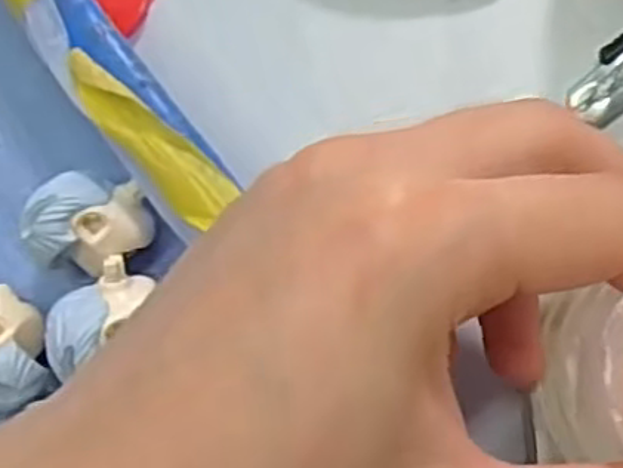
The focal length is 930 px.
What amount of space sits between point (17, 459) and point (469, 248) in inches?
2.77

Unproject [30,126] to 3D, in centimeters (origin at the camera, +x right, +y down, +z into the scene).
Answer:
(-6.9, -2.7, 24.0)

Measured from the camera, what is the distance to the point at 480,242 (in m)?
0.13

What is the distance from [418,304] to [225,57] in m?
0.12

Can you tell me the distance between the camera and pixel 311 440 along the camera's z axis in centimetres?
12.5

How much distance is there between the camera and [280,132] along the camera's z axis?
226 millimetres

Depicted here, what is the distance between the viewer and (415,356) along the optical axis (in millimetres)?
129

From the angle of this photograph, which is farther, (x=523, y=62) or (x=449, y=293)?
(x=523, y=62)

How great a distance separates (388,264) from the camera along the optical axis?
4.96 inches

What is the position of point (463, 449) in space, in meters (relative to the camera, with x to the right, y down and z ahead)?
(0.023, 0.032, 0.135)

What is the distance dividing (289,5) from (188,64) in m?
0.03

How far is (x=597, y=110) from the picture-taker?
0.20 meters

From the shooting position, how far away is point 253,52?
0.754 feet

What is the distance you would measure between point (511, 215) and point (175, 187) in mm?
89

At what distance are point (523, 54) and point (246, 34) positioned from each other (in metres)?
0.07

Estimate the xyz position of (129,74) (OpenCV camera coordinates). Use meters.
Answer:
(-0.039, -0.034, 0.205)

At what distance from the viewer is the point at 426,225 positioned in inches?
5.05

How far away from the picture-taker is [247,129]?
22.6cm

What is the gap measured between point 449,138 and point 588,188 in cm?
2.5
